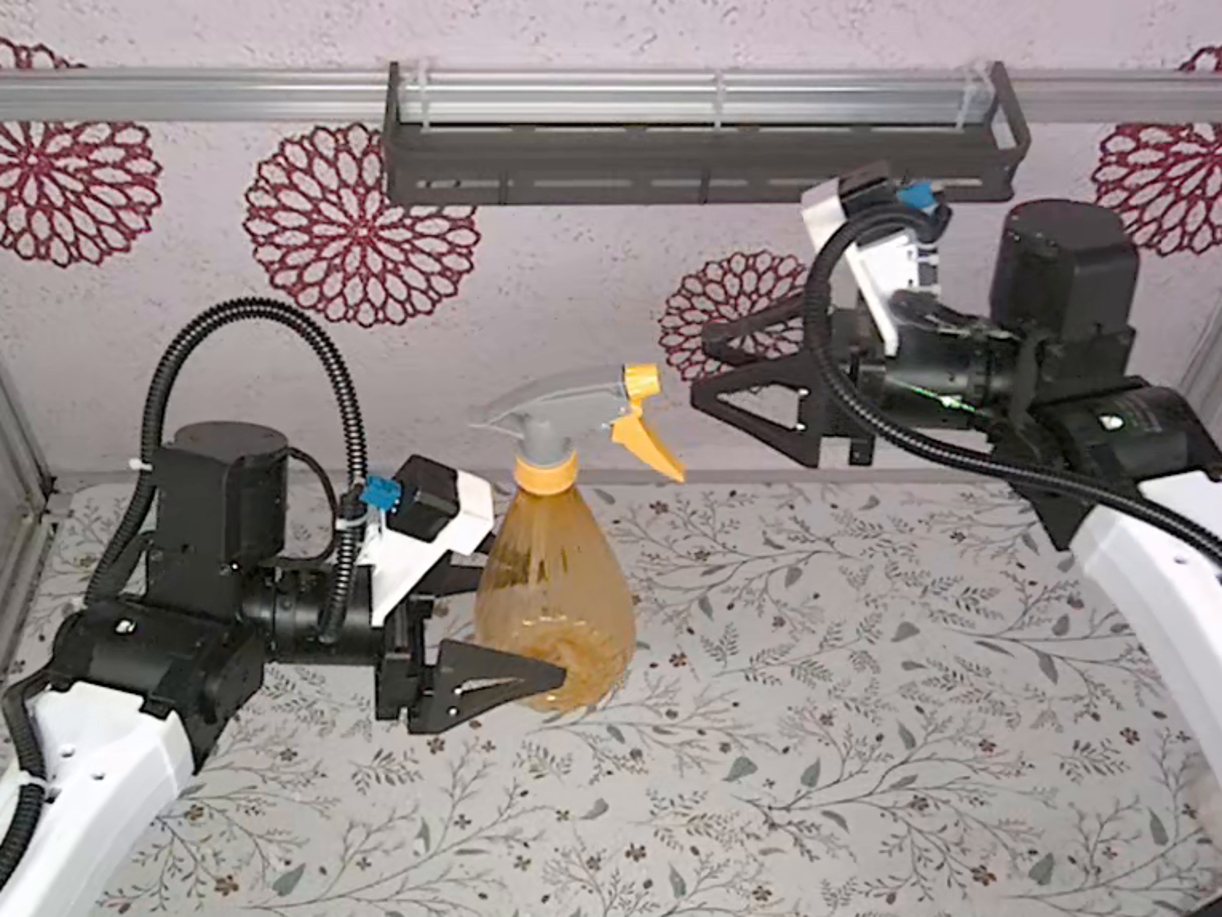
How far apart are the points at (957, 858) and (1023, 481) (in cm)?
47.2
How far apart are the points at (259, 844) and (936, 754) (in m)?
0.582
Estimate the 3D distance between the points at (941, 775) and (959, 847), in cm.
6.8
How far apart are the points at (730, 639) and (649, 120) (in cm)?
45.9
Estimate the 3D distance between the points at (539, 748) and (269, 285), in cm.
49.6
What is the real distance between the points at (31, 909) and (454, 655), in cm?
23.1
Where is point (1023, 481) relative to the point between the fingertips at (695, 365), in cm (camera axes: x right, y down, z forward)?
15.3, 7.5, -8.8
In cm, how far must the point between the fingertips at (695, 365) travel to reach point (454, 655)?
22.3
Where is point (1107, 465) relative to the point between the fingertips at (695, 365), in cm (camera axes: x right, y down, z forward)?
17.9, 7.1, -12.2
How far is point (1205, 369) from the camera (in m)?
1.159
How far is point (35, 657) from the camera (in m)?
1.100
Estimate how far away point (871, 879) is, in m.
0.957
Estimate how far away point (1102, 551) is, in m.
0.566
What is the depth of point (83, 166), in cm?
100.7
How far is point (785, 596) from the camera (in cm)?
114.8
